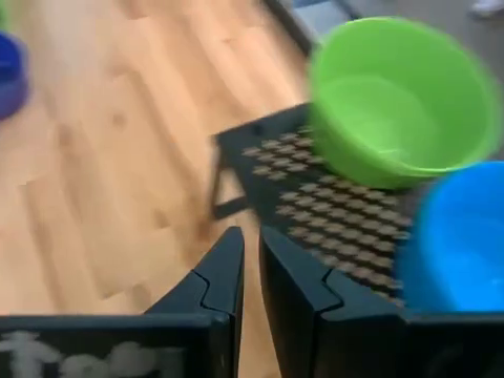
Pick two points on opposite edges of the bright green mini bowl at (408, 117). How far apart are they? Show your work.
True span ≈ 12.0 cm
Edge pixels: (312, 102), (503, 102)
Span in pixels = 503 − 312 = 191 px
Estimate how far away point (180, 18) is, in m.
0.511
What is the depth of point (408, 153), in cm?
24.4
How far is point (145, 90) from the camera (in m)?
0.446
